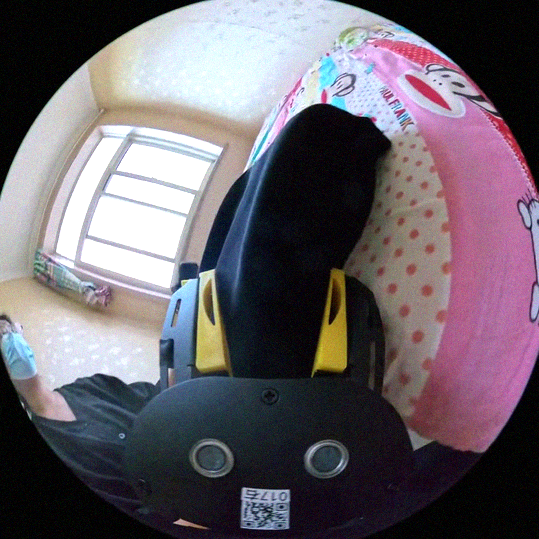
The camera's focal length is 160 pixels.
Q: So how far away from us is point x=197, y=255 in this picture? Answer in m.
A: 1.47 meters.
